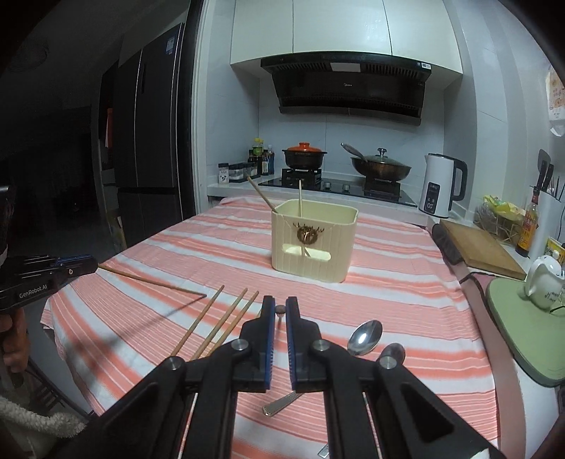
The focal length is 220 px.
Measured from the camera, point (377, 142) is 1140 millimetres away.
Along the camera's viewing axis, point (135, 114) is 1001 millimetres out.
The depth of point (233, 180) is 1120 millimetres.
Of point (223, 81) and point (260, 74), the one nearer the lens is point (223, 81).
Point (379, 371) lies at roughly 55 millimetres from the camera.
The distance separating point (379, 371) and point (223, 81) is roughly 1316 millimetres.
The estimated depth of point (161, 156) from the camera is 1027 millimetres.
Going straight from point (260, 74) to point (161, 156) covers 841 millimetres.
